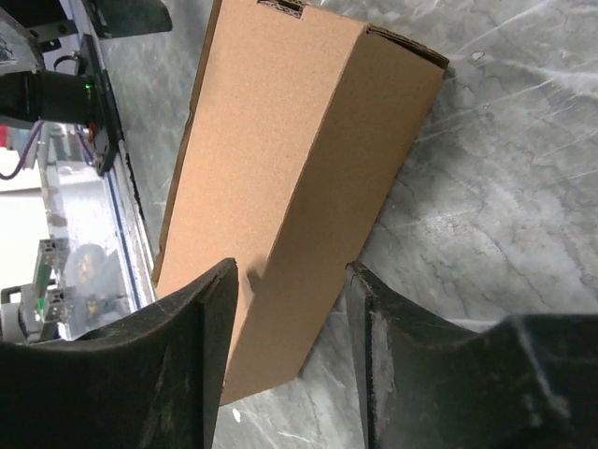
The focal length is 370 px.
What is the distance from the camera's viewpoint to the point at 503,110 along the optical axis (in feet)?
0.421

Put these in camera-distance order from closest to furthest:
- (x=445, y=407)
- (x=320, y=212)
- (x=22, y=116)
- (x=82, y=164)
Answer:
(x=445, y=407) < (x=320, y=212) < (x=22, y=116) < (x=82, y=164)

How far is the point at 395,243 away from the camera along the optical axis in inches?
6.41

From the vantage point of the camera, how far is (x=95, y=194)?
0.528m

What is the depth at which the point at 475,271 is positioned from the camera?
0.138 metres

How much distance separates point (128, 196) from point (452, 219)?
0.386 m

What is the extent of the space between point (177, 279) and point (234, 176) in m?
0.080

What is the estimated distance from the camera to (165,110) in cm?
33.6

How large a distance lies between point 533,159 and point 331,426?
0.164 metres

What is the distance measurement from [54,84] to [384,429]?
534mm

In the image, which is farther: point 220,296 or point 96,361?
point 220,296

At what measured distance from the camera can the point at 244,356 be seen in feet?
0.550

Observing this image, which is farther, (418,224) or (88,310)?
(88,310)

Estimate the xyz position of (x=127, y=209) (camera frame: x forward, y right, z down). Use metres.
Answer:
(0.426, -0.208, -0.015)

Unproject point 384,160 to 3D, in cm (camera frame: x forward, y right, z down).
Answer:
(14.7, 3.1, -2.4)

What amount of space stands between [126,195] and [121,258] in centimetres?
7.9

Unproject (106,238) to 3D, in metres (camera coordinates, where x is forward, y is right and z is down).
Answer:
(0.494, -0.269, 0.022)

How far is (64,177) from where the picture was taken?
70.7 centimetres

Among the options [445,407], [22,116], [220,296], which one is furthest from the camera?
[22,116]

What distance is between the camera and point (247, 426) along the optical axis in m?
0.259

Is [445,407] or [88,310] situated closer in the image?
[445,407]

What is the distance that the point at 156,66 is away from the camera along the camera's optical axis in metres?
0.347

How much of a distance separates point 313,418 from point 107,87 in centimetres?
45.2
